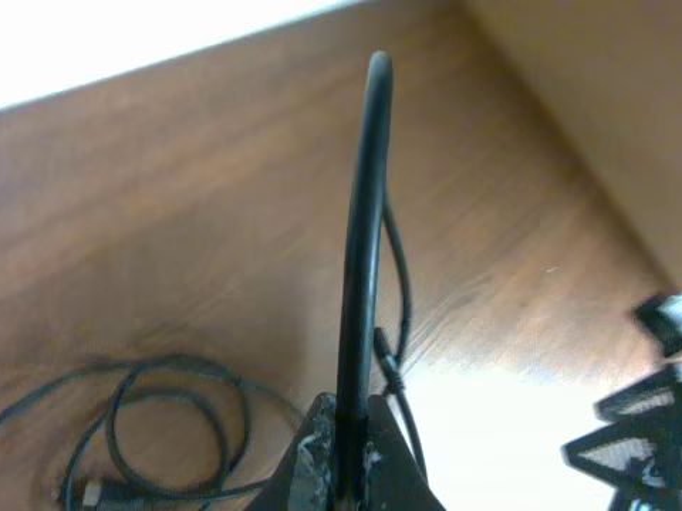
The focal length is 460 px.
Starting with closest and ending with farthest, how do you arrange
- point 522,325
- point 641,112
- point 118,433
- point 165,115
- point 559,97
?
1. point 118,433
2. point 165,115
3. point 522,325
4. point 641,112
5. point 559,97

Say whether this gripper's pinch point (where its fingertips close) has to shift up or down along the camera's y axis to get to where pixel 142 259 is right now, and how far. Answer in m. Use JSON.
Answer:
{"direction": "up", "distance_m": 0.031}

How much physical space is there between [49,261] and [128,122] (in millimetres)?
154

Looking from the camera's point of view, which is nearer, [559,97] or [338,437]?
[338,437]

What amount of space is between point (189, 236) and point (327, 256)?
0.14 m

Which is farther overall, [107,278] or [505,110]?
[505,110]

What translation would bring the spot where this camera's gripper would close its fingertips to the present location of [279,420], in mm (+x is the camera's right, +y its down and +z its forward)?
(-58, 115, 323)

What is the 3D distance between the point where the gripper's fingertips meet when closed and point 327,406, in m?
0.01

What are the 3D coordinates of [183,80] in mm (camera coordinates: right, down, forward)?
(-166, -186, 495)

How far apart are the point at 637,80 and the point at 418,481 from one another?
81.5 centimetres

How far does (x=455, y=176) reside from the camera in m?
0.64

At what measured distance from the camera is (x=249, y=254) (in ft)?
1.51

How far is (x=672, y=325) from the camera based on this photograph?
0.976 feet

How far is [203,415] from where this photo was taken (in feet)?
1.29

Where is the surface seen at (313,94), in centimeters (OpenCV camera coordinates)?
(-3.4, -19.9, 57.1)

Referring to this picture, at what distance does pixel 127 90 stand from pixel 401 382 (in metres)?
0.41

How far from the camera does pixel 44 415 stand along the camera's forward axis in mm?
346

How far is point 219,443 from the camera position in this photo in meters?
0.39

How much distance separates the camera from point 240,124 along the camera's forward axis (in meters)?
0.51

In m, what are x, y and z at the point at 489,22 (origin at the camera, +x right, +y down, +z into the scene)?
(0.262, -0.411, 0.797)

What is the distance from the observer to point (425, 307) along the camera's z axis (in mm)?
536

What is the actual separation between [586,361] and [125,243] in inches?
23.53

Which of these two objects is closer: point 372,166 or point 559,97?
point 372,166

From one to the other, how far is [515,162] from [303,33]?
370 mm

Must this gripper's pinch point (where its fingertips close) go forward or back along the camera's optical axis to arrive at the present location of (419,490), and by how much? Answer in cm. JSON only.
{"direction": "back", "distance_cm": 3.6}

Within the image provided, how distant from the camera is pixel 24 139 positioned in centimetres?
40.4

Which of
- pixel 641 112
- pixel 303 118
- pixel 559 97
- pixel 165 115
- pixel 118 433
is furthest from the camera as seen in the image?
pixel 559 97
